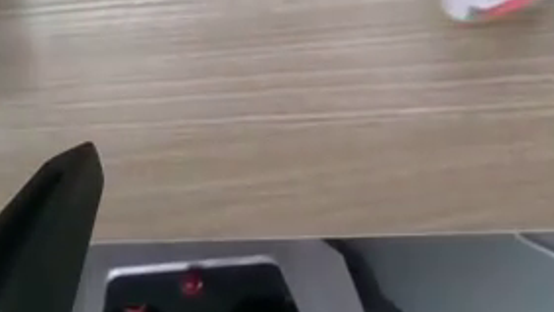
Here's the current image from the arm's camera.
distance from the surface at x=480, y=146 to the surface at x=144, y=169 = 17.0 centimeters
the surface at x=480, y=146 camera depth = 30.9 centimeters
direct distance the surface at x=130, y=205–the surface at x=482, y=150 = 18.2 centimeters
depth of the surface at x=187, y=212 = 33.6 centimeters
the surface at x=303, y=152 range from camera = 32.4 centimeters
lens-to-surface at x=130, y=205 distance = 34.1 centimeters
